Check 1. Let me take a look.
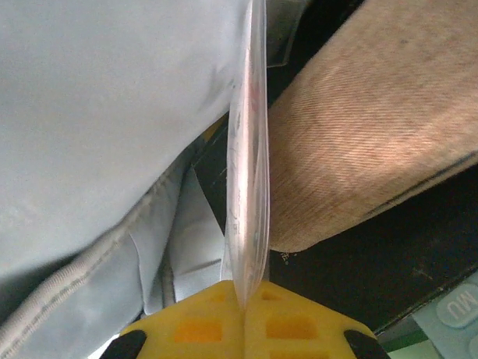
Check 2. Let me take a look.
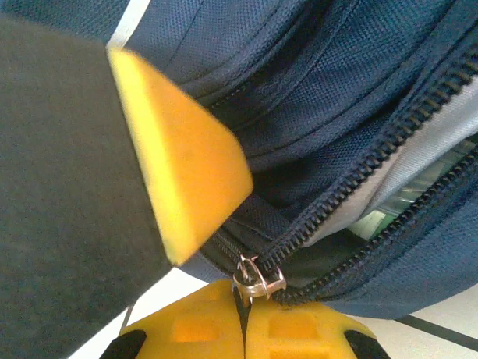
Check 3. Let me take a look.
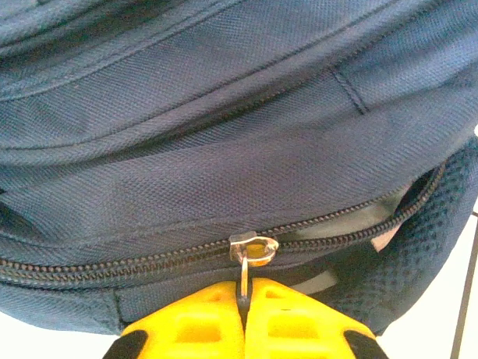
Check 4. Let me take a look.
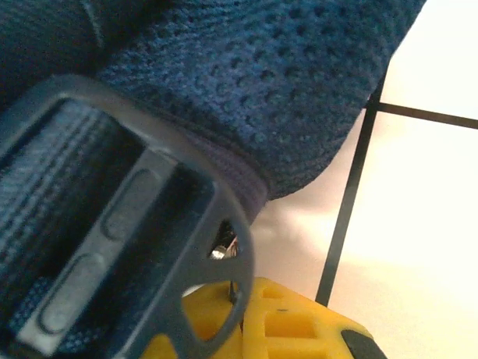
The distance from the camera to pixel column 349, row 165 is 10.9 centimeters.
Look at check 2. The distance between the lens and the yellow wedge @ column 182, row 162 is 4.6 centimeters.
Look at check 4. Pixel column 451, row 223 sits 9.7 centimeters from the camera.
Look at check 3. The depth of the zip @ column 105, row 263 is 8.0 centimeters.
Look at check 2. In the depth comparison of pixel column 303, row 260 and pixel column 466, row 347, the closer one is pixel column 303, row 260.
